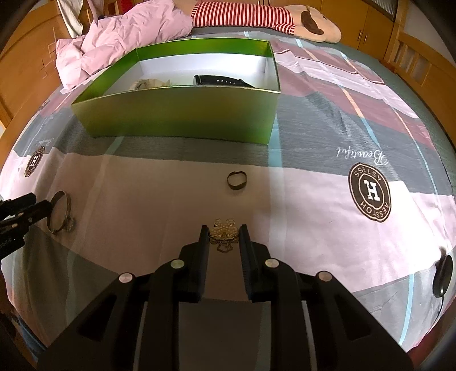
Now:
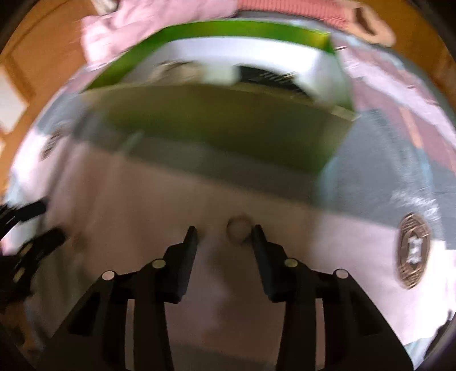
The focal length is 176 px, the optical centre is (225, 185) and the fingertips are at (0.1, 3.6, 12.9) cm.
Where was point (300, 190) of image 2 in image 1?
[253, 157]
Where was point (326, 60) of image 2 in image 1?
[266, 62]
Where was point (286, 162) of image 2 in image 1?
[239, 139]
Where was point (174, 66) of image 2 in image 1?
[145, 82]
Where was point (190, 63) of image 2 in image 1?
[157, 78]
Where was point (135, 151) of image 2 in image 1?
[118, 152]
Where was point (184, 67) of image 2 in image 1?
[153, 82]
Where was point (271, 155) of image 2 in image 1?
[227, 135]
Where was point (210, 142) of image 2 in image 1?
[181, 133]
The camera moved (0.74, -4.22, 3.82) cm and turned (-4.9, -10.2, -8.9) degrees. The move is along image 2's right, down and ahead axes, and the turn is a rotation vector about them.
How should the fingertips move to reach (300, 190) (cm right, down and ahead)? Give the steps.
Match in image 1: (253, 157)
Lens distortion: small
With the camera's turn undone = (253, 157) rotated by (4.9, 10.2, 8.9) degrees = (293, 147)
Shift in y = 147 - 190 = -43 px
Pixels from centre = 147 - 185 = -38 px
Depth = (focal length · move down - pixels from centre · move ahead) / shift = (176 · (-4.22) - (-38) · 3.82) / (-43) = (-742.72 - (-145.16)) / (-43) = -597.56 / (-43) = 13.9 cm
Right of the camera ≈ 6.3 cm
Down from the camera ≈ 0.4 cm
From the fingertips = (right, down, depth) - fingertips = (6.3, 0.4, 13.9) - (0.1, 3.6, 12.9) = (6.2, -3.2, 1.0) cm
Between the fingers? no
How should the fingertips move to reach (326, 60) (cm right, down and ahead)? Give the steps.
Match in image 1: (266, 62)
Lens distortion: too large to triangulate
Depth by eye ≈ 16.0 cm
Right of the camera ≈ 13.4 cm
Down from the camera ≈ -16.6 cm
From the fingertips = (right, down, depth) - fingertips = (13.4, -16.6, 16.0) - (0.1, 3.6, 12.9) = (13.3, -20.2, 3.1) cm
Between the fingers? no
